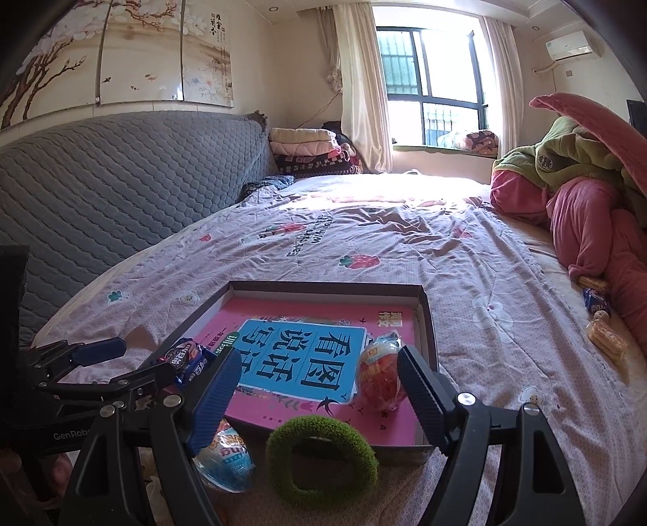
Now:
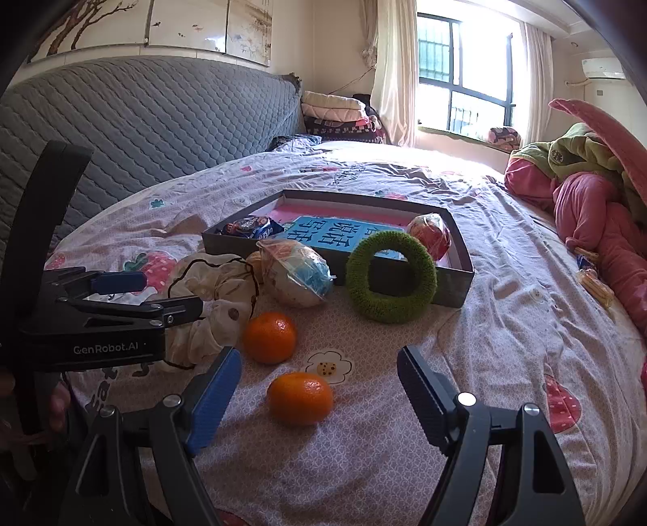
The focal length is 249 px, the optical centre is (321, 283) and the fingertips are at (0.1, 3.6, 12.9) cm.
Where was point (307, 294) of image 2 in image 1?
[222, 491]
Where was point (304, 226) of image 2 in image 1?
[247, 341]
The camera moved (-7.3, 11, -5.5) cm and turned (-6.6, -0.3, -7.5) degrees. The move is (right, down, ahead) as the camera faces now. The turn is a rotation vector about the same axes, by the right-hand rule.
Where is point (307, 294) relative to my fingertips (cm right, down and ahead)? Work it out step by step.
In image 1: (222, 491)
Lens distortion: too large to triangulate
Depth ≈ 18.6 cm
Right of the camera = (x − centre x) × depth / focal length = (307 − 321) × 18.6 / 249 = -1.0 cm
Down from the camera = (y − centre y) × depth / focal length = (294 − 283) × 18.6 / 249 = 0.8 cm
Offset = (right, down, depth) − fingertips = (-1.0, 0.8, 18.6) − (0.1, 3.6, 12.9) = (-1.1, -2.8, 5.7) cm
Between the fingers? no
